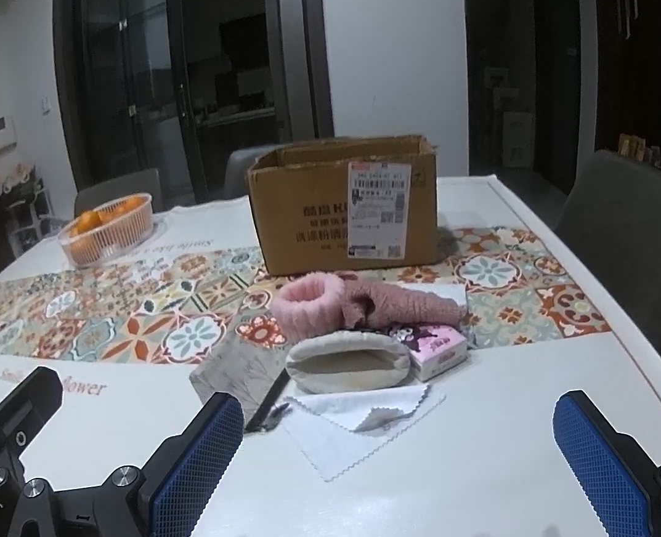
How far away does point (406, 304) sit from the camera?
1.079 ft

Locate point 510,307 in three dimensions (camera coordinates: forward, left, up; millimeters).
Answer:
(381, -195, -43)

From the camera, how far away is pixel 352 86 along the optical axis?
147.6 cm

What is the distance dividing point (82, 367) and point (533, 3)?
400.7cm

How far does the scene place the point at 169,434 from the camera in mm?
299

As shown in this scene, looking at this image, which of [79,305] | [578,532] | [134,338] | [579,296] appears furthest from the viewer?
[79,305]

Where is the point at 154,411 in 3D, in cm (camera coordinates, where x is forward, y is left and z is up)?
(32.6, 17.8, -13.5)

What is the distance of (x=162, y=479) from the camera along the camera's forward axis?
69 mm

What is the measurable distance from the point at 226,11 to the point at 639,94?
368.6cm

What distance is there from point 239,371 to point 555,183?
3327 millimetres

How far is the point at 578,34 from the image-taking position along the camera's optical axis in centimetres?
195.2

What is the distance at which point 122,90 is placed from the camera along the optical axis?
167.5 cm

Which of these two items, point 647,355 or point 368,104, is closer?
point 647,355

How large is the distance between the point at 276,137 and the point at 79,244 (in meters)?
3.040

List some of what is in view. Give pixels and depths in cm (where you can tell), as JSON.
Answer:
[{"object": "dusty-pink knitted glove", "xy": [414, 307], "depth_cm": 32.8}, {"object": "open brown cardboard box", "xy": [343, 210], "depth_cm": 46.0}, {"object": "white zigzag-edged cloth", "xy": [355, 423], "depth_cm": 28.4}, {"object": "fluffy pink fabric band", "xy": [310, 304]}, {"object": "cream cloth pouch", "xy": [349, 363], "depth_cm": 32.1}]

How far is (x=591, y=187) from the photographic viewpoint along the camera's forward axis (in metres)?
0.526

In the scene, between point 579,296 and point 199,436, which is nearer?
point 199,436

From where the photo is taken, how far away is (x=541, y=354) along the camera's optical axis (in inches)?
12.23
